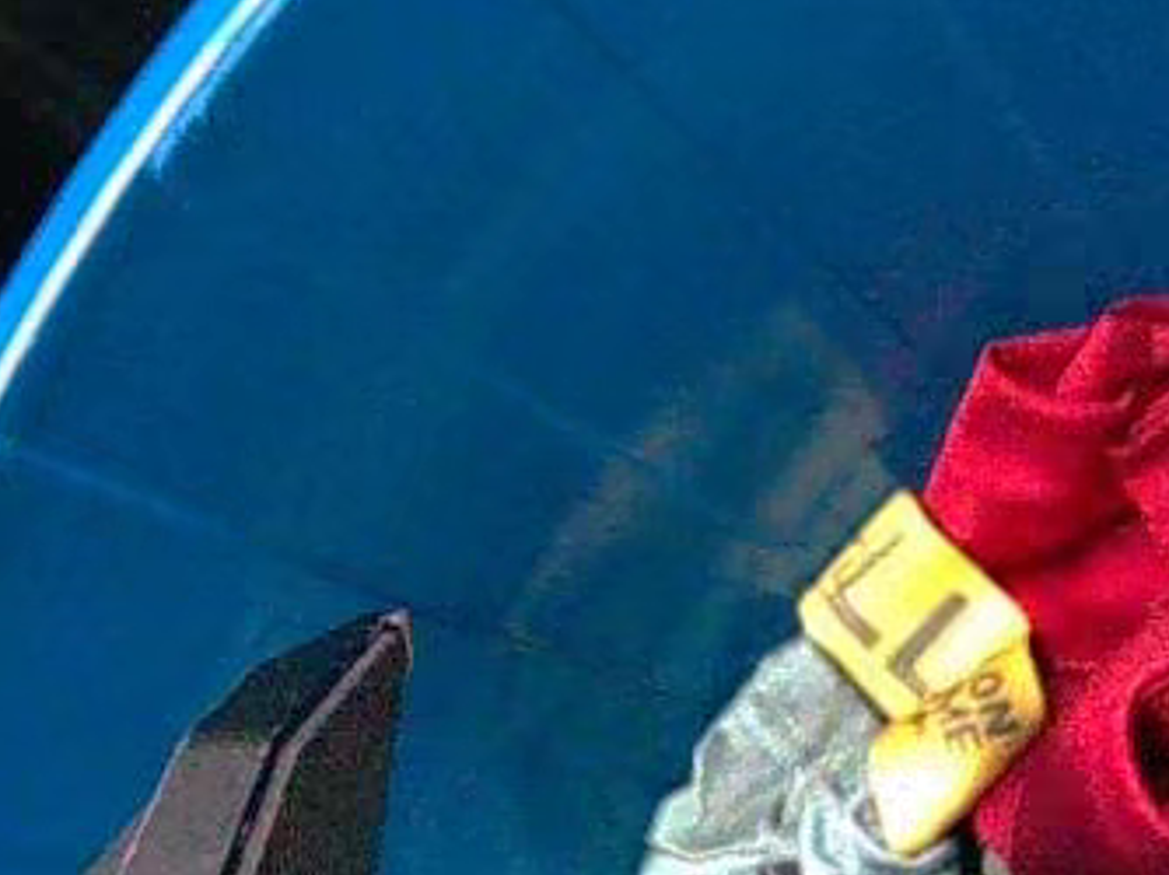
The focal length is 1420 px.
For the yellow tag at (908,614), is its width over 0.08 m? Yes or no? No.
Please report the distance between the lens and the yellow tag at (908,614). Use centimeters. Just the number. 25.0
